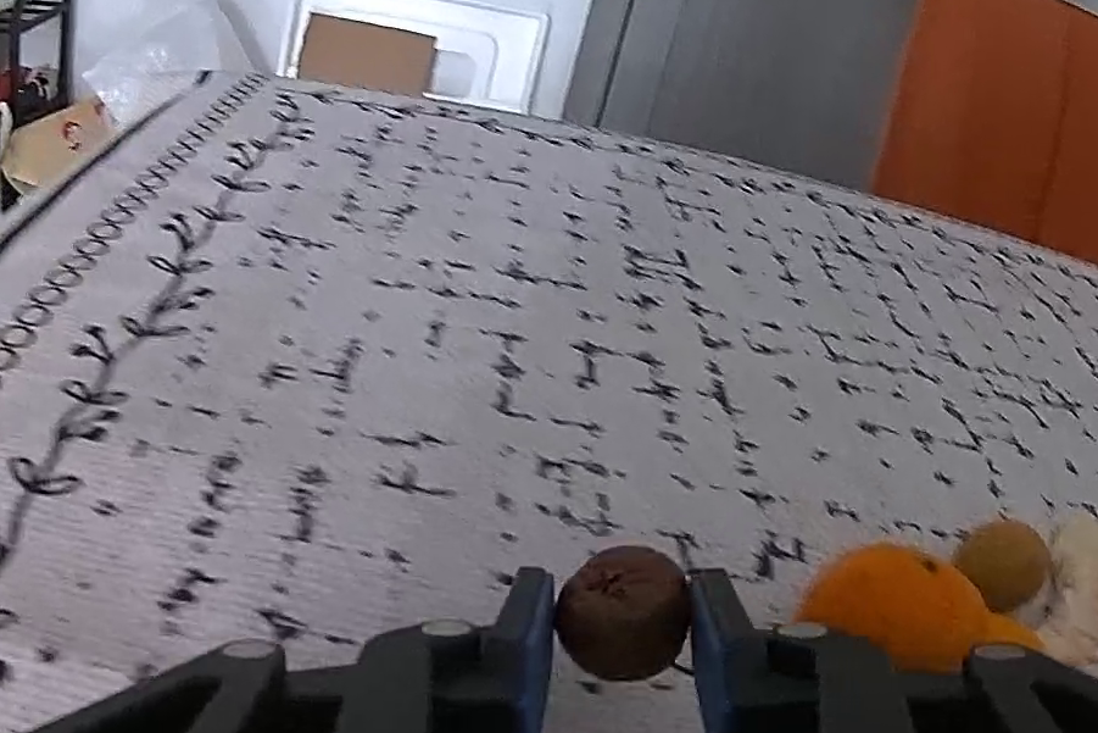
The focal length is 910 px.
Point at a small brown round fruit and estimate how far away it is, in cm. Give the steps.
Pixel: (623, 614)
Edges: (623, 545), (623, 682)
Span in pixels = 682 - 545 = 137 px
Real span ≈ 2.1 cm
Distance = focal length × real span / span in pixels = 910 × 2.1 / 137 = 13.9 cm
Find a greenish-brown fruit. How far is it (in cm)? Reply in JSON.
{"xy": [1002, 565], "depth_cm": 22.1}
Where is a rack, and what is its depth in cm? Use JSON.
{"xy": [39, 11], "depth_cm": 133.7}
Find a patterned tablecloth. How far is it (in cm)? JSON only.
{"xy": [394, 416], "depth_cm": 22.5}
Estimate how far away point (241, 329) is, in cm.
24.1
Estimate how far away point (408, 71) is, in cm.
152.7
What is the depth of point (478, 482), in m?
0.213
